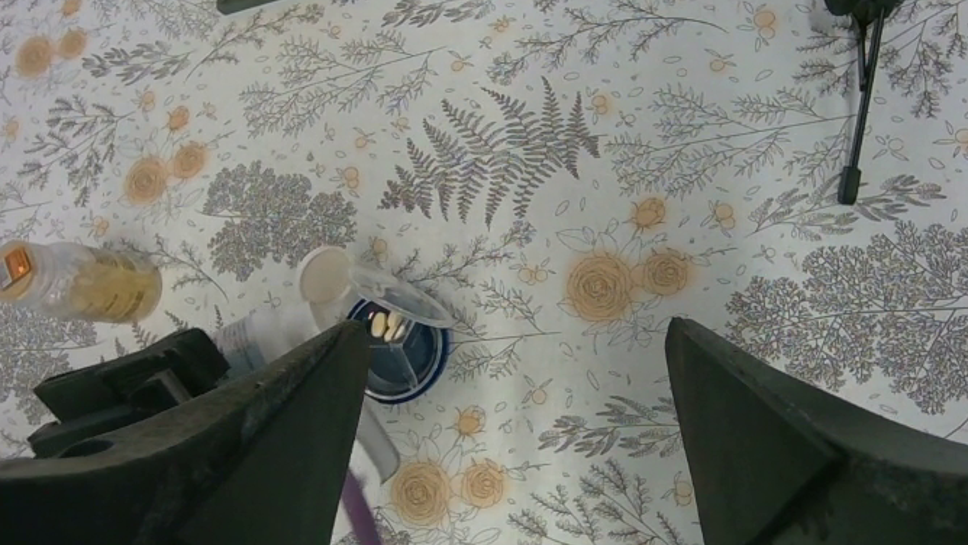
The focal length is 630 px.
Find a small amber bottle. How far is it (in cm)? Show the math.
Pixel: (84, 283)
Edge pixels: (66, 317), (79, 246)
Size in the image = √((79 − 66)² + (317 − 246)²) = 72 px
True size ≈ 4.8 cm
Depth = focal length × true size ÷ size in the image = 630 × 4.8 ÷ 72 = 42.0 cm
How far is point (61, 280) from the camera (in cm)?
39.4
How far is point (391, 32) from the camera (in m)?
0.47
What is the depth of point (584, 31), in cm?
43.0
